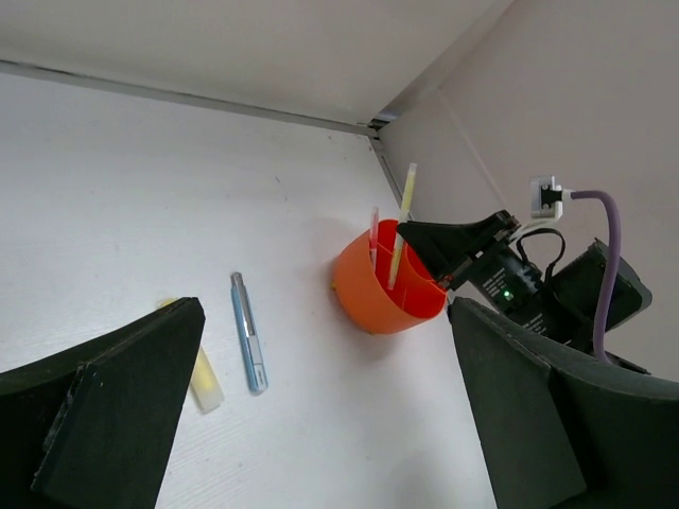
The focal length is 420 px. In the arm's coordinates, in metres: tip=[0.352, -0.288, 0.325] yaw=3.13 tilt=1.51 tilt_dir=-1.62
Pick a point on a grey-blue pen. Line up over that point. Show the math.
Grey-blue pen: pixel (248, 334)
Spot straight below the gripper: (117, 445)
Error right in the image ≈ 0.101 m
Error up in the image ≈ 0.128 m
Image right, in the arm's axes = (cos(yaw), sin(yaw)) = (cos(3.13), sin(3.13)) = (-1.000, 0.012)
Image up, in the arm's axes = (-sin(yaw), cos(yaw)) = (-0.012, -1.000)
Move = error right * image right + error up * image up = 0.101 * (-1.000, 0.012) + 0.128 * (-0.012, -1.000) = (-0.103, -0.127) m
Goal = tip + move = (0.352, -0.288) + (-0.103, -0.127) = (0.249, -0.415) m
Distance to move = sqrt((-0.103)^2 + (-0.127)^2) = 0.164 m
Lined up before the move (within 0.02 m)? 0.164 >= 0.02, so no
